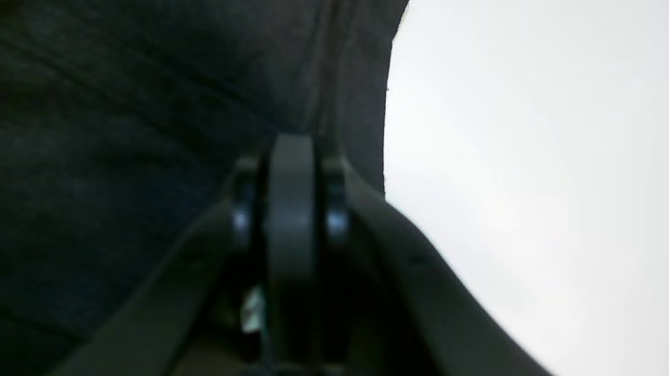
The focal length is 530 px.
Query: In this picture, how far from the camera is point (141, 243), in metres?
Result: 0.200 metres
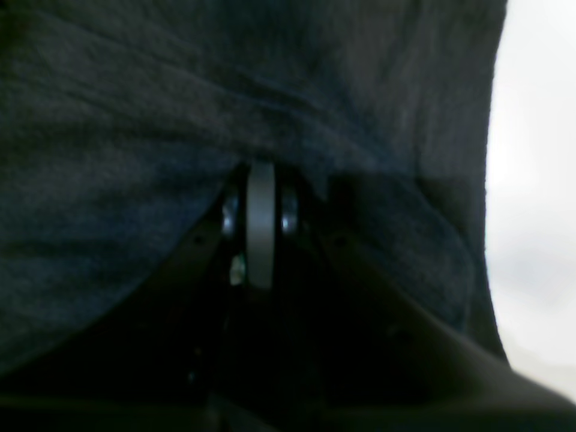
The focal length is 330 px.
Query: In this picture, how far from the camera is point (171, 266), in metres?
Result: 0.073 metres
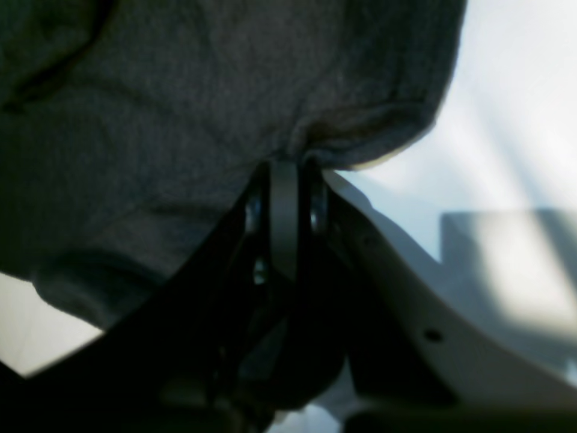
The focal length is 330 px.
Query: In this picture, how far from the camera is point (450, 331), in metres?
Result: 0.055 metres
